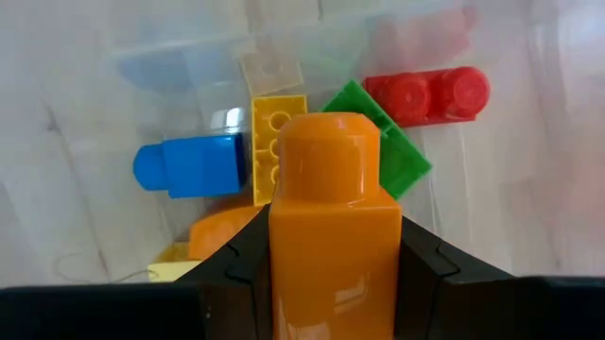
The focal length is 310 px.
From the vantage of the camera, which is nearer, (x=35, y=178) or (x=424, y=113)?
(x=424, y=113)

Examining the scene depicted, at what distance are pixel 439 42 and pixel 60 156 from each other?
9.84 inches

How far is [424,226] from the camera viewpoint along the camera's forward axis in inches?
8.20

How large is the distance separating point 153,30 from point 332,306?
0.615 feet

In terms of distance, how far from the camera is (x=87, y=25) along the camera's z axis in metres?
0.183

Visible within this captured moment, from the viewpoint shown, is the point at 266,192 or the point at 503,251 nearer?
the point at 266,192

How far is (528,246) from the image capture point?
8.44 inches

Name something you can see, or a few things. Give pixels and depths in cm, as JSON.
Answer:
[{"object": "orange brick", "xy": [329, 217], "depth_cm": 7.2}]

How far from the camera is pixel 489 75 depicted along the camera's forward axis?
19.7 cm

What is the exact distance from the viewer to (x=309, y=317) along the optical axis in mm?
76

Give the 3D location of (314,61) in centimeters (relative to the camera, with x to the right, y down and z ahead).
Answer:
(0.8, -6.6, 19.1)

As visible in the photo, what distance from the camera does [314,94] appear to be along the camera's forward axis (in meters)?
0.194

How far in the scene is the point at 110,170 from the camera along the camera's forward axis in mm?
195

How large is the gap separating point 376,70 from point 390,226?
145mm

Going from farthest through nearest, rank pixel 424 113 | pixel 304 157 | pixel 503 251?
pixel 503 251 > pixel 424 113 > pixel 304 157

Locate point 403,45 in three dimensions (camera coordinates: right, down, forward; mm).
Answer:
(64, -77, 192)

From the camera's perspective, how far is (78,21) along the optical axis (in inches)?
7.18

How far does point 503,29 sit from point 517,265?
0.161 metres
